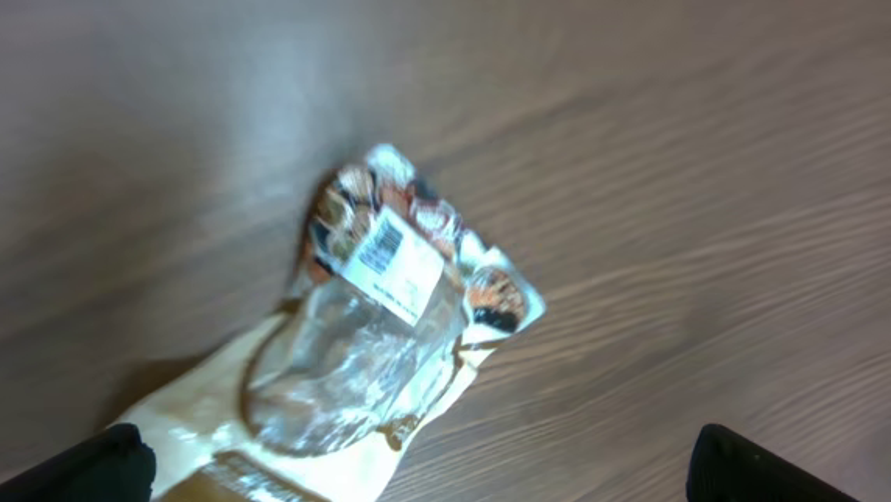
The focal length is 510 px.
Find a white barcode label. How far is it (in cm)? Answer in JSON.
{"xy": [394, 267], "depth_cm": 24.5}
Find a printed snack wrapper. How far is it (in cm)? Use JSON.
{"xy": [279, 431], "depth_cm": 24.8}
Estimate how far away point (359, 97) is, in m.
0.258
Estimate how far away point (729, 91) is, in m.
0.335
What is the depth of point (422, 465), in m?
0.323
